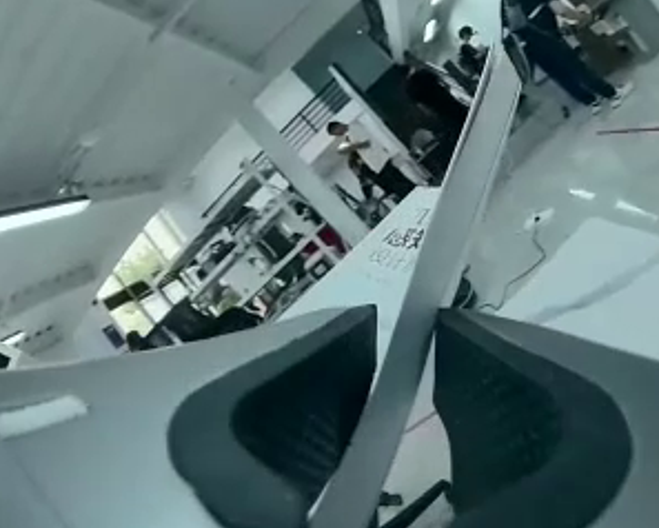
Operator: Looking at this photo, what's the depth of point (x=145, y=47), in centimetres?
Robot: approx. 204 cm
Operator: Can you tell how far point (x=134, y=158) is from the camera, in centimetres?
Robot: approx. 337 cm
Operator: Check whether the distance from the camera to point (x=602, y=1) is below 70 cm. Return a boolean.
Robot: false
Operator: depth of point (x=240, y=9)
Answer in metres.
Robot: approx. 2.38 m
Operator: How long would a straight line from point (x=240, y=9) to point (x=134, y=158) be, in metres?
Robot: approx. 1.93 m
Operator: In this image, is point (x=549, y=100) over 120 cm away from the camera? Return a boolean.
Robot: true
